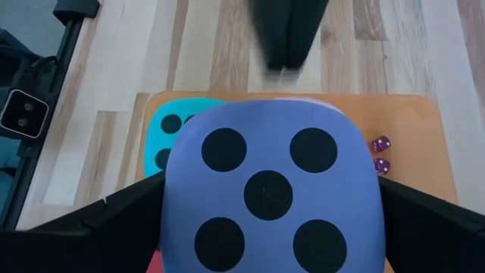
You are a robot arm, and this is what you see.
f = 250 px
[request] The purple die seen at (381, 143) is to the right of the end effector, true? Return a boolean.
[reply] true
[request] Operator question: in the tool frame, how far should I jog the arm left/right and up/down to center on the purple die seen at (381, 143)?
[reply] 13.3 cm right, then 4.0 cm down
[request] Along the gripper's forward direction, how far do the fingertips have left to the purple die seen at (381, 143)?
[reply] 14.2 cm
